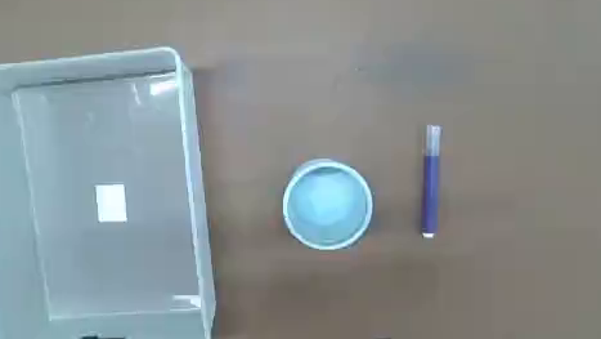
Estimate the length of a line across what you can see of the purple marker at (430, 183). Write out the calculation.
Actual size ≈ 13.3 cm
Endpoints: (429, 237), (432, 125)
Size in the image = √((432 − 429)² + (237 − 125)²) = 112 px
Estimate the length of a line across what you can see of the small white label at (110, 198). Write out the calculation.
Actual size ≈ 4.6 cm
Endpoints: (109, 185), (112, 222)
Size in the image = √((112 − 109)² + (222 − 185)²) = 37 px
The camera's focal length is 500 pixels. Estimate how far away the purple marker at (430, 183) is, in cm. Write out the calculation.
Depth = focal length × actual size / size in the image = 500 × 13.3 / 112 = 59.4 cm
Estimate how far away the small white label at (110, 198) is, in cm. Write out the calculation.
Depth = focal length × actual size / size in the image = 500 × 4.6 / 37 = 62.2 cm
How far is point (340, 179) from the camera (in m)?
0.569
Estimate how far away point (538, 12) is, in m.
0.560
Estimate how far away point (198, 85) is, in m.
0.588
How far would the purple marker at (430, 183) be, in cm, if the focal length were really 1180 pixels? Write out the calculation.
Depth = focal length × actual size / size in the image = 1180 × 13.3 / 112 = 140.1 cm
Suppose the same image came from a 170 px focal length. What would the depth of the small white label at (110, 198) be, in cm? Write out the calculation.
Depth = focal length × actual size / size in the image = 170 × 4.6 / 37 = 21.1 cm
